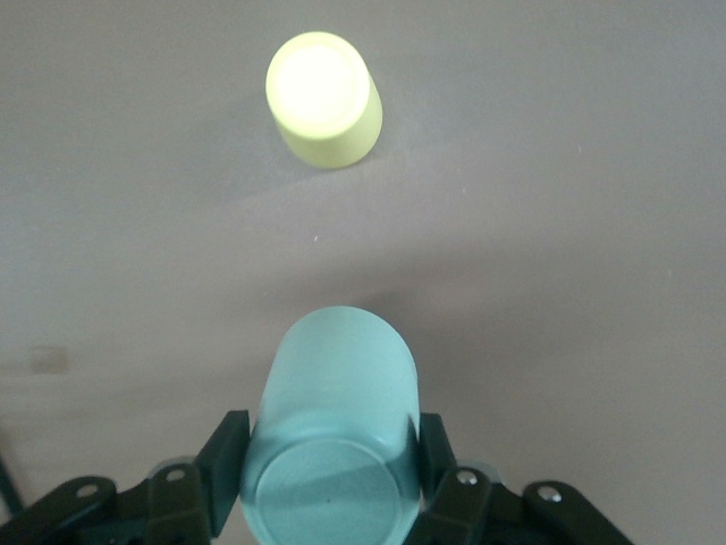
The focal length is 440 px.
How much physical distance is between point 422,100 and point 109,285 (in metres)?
0.274

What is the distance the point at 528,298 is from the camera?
333mm

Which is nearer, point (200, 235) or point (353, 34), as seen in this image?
point (353, 34)

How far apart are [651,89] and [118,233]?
1.326 ft

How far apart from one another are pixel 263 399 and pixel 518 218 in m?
0.239

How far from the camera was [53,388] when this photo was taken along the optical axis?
0.349m

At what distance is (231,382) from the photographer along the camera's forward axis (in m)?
0.347

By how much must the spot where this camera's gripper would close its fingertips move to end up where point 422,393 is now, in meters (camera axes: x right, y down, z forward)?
(0.055, 0.034, 0.182)

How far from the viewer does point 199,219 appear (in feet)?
1.077

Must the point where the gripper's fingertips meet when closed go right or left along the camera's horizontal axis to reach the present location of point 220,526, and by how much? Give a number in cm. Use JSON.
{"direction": "left", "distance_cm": 3.0}

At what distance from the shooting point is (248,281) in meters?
0.335

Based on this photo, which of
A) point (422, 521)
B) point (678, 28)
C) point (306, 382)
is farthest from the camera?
point (678, 28)

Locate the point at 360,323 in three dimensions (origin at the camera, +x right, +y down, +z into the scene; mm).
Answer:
(-3, 22, 199)

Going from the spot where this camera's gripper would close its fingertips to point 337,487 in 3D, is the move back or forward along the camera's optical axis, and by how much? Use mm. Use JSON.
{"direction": "back", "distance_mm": 31}

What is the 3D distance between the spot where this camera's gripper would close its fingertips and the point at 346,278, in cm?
17.9

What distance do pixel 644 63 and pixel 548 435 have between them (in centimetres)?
28.6

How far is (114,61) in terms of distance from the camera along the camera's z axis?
31.2 centimetres

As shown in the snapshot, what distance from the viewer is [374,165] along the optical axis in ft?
1.052

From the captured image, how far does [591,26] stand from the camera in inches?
11.98

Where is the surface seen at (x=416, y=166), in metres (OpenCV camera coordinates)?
(0.037, -0.079, 0.320)

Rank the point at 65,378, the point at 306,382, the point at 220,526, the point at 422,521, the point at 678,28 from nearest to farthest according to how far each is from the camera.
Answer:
the point at 422,521 < the point at 220,526 < the point at 306,382 < the point at 678,28 < the point at 65,378

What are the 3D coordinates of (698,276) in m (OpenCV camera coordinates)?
(0.251, 0.002, 0.328)

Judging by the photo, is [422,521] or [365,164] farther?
[365,164]

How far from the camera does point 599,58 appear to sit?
0.307m

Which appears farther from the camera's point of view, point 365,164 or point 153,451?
point 153,451

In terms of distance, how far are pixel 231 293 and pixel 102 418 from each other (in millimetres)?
152

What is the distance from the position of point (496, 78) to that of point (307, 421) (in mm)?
278
